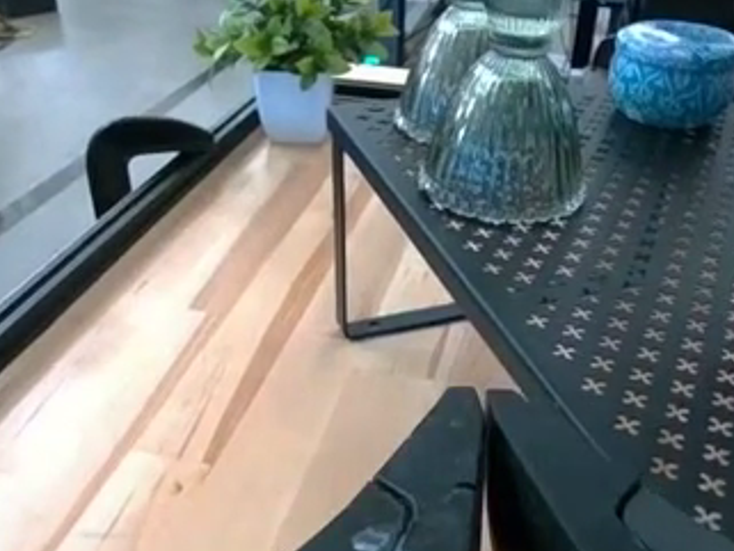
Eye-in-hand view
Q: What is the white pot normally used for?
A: It is normally used for holding a plant.
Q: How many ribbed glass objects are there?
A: Two
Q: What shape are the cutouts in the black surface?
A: The cutouts are shaped like small crosses.
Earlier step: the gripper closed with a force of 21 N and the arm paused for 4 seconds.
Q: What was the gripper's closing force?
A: The gripper closed with a force of 21 N.
Q: Say the depth of the blue holder at (680, 76). Use m.
A: 0.346
